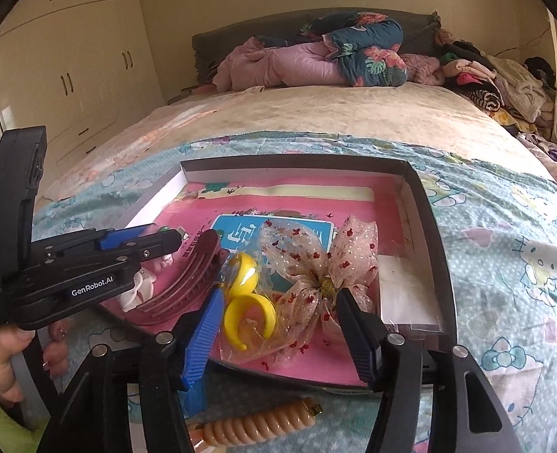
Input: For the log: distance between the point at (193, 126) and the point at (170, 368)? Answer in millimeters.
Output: About 674 mm.
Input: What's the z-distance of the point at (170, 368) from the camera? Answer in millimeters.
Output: About 60 mm.
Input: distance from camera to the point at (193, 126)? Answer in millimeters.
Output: About 606 mm.
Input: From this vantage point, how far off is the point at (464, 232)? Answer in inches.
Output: About 6.8 in.
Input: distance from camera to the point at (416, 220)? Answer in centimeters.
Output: About 18.5 cm.
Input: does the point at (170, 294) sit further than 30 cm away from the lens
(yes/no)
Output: No.
